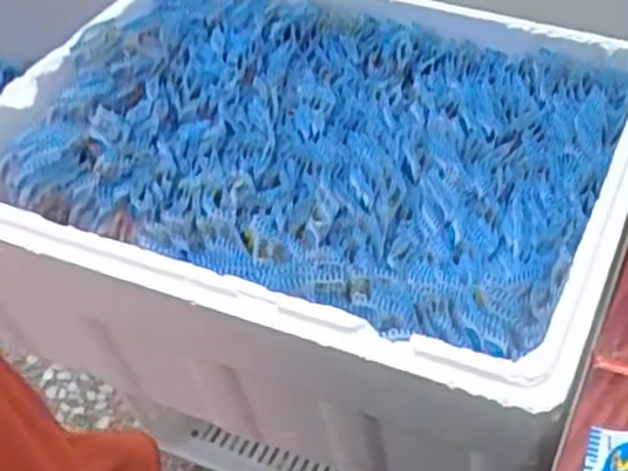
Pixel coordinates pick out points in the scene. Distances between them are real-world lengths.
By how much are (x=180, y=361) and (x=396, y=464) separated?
0.195 m

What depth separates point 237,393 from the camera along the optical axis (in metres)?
0.673

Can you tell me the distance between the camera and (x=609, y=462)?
0.441 meters

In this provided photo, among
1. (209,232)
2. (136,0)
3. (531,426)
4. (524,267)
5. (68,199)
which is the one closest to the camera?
(531,426)

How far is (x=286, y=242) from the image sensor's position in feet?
2.069

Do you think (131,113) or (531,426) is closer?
(531,426)

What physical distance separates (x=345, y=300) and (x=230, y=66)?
0.342 m

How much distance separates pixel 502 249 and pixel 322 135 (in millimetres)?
211

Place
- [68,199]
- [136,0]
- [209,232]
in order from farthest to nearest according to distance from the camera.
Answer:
1. [136,0]
2. [68,199]
3. [209,232]

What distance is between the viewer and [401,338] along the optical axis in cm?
54.5

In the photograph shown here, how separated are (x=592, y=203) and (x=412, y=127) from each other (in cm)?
19.4

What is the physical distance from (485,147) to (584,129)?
0.094 metres

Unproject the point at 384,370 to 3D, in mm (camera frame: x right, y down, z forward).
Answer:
(48, 90, 522)

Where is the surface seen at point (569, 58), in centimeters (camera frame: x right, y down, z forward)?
(25.3, -17.7, 73.0)

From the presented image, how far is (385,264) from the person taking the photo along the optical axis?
61.3 centimetres

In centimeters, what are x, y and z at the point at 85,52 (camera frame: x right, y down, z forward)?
(-21.3, -17.8, 80.3)

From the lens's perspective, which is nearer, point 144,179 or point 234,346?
point 234,346

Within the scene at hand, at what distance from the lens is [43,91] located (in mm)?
783

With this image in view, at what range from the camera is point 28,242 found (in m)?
0.639

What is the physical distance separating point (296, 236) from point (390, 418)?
16.7 centimetres

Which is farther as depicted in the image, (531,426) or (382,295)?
(382,295)

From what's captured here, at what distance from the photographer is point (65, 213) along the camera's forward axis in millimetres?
711

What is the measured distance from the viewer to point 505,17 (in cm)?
74.8
